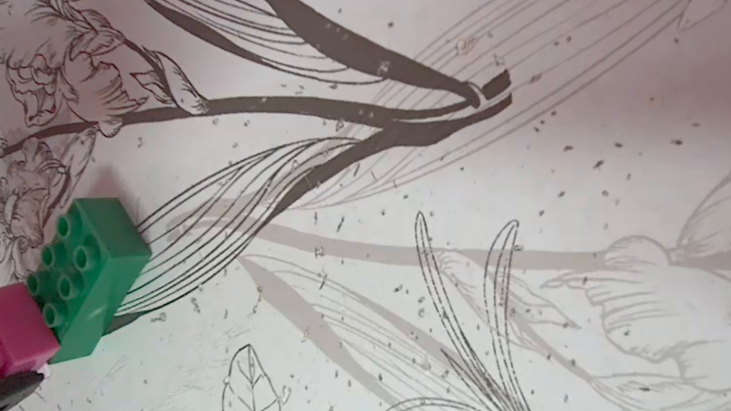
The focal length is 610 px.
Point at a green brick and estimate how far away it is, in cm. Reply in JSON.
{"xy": [94, 258], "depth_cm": 24.0}
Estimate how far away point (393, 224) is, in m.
0.195
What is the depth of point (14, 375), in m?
0.245
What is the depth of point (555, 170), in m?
0.169
